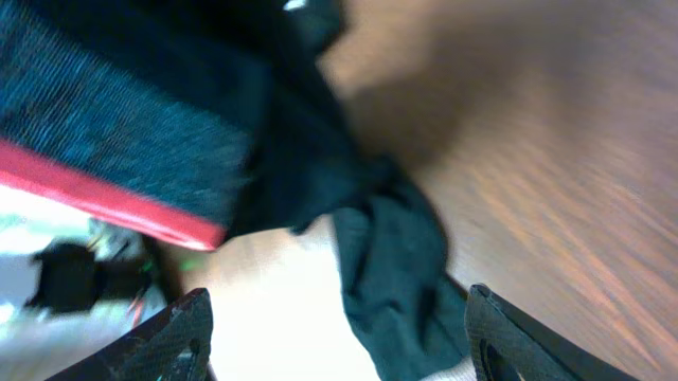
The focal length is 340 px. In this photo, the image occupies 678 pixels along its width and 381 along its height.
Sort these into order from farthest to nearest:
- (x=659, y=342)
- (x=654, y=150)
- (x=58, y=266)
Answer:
(x=58, y=266) → (x=654, y=150) → (x=659, y=342)

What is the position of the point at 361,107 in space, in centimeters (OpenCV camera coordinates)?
(3.2, -9.9, 41.9)

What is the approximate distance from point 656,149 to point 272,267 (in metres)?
0.396

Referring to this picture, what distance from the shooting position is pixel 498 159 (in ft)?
1.102

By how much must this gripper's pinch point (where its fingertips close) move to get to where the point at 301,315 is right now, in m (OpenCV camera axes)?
(-0.039, 0.112, 0.301)

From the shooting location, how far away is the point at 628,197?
28.3 centimetres

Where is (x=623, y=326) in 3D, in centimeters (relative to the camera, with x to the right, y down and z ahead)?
(22.6, 10.8, 26.7)

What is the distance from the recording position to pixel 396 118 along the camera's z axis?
395mm

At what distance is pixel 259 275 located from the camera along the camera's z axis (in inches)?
17.14

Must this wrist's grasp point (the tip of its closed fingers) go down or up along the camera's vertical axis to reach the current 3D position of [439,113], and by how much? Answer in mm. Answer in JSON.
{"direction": "up", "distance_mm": 117}

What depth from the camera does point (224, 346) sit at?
437 mm

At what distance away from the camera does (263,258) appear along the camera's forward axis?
43.7 centimetres

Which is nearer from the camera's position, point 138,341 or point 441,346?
point 138,341

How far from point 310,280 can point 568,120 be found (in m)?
0.310

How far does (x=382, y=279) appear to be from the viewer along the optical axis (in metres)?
0.355

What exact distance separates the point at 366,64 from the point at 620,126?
10.58 inches

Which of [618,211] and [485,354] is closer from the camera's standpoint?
[485,354]

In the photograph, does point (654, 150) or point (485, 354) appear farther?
point (654, 150)

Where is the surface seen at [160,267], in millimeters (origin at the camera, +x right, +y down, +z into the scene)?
(-260, 116, 508)

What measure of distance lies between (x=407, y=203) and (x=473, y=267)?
0.290 ft

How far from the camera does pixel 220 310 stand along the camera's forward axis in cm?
45.1

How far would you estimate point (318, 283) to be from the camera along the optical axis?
1.298ft

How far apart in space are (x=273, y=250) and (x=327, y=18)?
0.302m

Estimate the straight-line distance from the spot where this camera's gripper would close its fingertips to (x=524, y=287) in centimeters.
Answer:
27.3

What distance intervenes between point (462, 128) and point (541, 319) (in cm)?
19.2

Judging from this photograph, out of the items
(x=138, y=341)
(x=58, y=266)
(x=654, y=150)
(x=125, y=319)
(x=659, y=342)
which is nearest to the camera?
(x=138, y=341)

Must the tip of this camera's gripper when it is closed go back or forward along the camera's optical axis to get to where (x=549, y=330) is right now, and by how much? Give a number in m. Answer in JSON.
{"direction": "back", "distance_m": 0.026}
